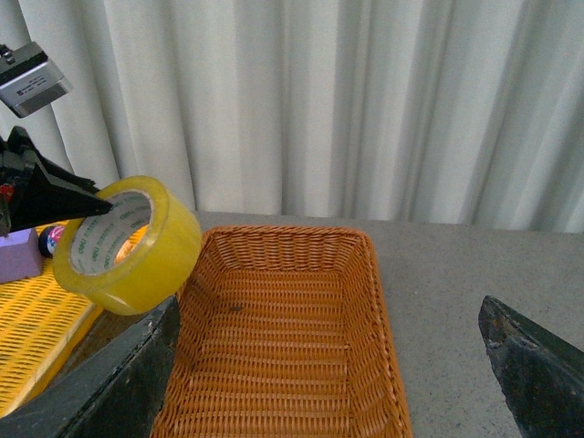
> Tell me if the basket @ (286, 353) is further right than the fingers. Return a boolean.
false
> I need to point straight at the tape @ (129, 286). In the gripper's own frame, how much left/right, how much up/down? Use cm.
left 12.6cm, down 10.0cm
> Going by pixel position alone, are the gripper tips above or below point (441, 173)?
below
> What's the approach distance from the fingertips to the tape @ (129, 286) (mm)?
126mm
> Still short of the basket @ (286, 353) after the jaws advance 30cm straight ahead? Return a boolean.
false
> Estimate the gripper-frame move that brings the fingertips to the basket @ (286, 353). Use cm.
left 1.5cm, down 25.9cm, forward 20.2cm
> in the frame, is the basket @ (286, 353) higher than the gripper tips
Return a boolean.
false
